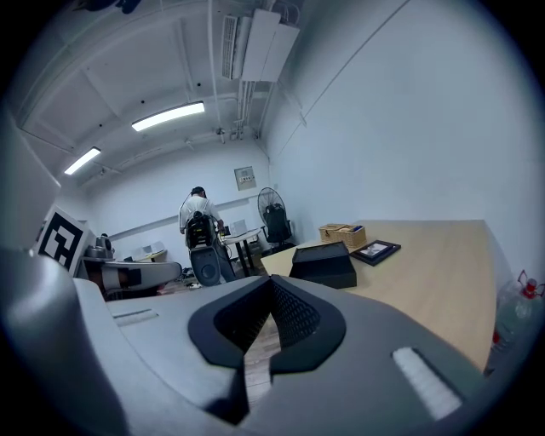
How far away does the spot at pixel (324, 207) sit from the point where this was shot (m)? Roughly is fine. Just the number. 1.7
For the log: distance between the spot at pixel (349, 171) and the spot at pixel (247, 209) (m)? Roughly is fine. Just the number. 2.6
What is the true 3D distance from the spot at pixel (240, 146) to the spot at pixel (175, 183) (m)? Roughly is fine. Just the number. 1.9
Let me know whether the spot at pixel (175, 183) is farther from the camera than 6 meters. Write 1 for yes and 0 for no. 0
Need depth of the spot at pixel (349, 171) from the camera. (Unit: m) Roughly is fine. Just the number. 1.1
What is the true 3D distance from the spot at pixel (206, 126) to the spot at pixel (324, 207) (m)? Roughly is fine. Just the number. 3.0
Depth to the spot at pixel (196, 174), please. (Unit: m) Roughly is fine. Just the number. 2.8
